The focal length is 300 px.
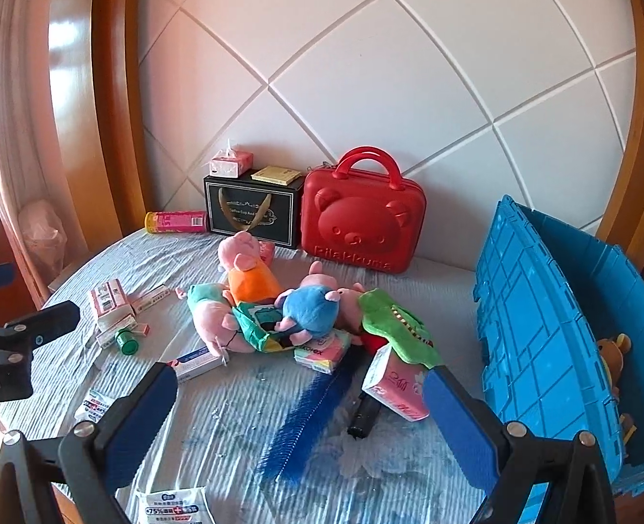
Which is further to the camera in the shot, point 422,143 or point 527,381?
point 422,143

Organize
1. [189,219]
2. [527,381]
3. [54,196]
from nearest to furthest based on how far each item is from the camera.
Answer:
[527,381] < [189,219] < [54,196]

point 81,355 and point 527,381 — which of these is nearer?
point 527,381

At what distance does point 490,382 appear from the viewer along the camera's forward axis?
1.366 feet

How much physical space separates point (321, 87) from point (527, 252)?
616mm

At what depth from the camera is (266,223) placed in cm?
80.4

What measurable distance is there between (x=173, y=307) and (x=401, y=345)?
49.5cm

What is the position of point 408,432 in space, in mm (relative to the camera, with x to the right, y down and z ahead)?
(156, 287, 436)

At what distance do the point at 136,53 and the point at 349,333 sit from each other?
1.021 m

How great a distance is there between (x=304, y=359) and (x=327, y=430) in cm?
13.6

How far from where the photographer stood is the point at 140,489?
0.950ft

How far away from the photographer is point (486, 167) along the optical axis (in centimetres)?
69.0

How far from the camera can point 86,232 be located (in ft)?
3.244

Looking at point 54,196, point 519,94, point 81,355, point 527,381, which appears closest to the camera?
point 527,381

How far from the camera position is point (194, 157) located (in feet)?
2.884

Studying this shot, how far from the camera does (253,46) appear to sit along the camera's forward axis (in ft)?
2.106

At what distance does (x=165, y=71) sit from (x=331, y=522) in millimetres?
1180

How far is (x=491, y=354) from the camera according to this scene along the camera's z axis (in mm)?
439

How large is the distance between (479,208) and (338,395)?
25.02 inches

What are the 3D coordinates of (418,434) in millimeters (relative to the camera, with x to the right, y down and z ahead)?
(173, 292, 433)

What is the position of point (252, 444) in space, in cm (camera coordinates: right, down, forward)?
(-10.5, 28.7, 39.8)

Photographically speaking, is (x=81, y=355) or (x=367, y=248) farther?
(x=367, y=248)

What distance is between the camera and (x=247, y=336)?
1.546 feet
